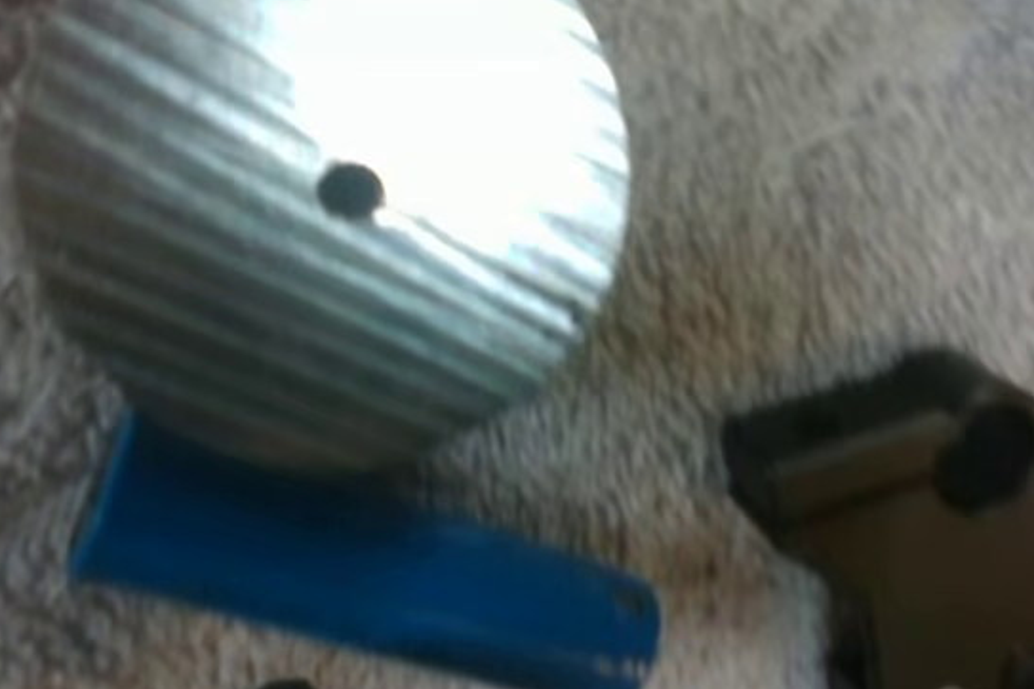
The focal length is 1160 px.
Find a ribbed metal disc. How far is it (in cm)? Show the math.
Pixel: (322, 170)
Endpoints: (19, 189), (625, 189)
Apparent size = 625 - 19 = 606 px
Actual size ≈ 4.9 cm
Depth = focal length * actual size / apparent size = 1160 * 4.9 / 606 = 9.4 cm
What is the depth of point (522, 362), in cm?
10.7
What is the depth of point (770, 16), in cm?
13.2
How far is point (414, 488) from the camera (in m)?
0.14
